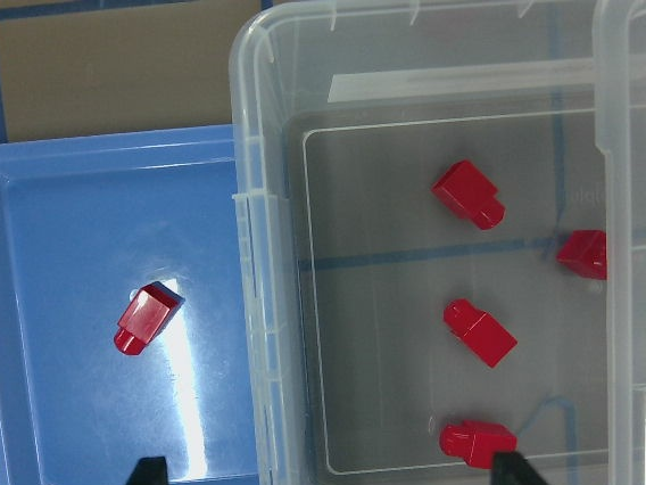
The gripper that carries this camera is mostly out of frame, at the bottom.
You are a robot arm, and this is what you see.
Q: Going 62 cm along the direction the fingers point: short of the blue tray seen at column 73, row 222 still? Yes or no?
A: No
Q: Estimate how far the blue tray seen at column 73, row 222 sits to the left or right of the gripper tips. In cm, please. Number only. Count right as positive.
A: -19.9
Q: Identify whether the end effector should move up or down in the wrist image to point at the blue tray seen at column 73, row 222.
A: up
